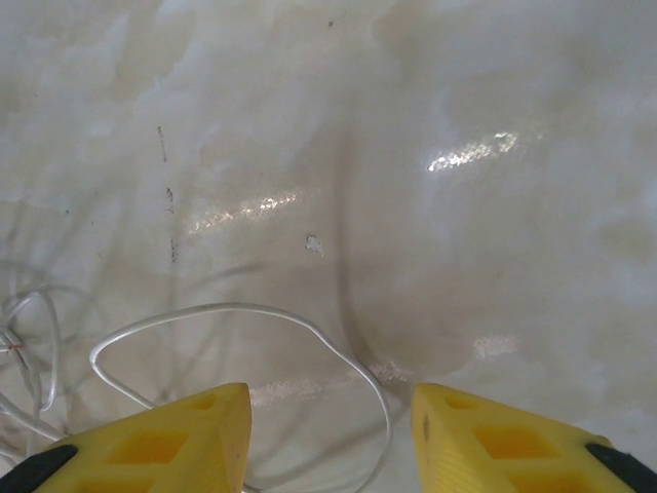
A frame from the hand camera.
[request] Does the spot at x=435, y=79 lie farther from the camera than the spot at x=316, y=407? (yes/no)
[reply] no
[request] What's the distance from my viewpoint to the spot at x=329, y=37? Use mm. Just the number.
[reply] 99
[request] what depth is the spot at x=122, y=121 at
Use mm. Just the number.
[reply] 108
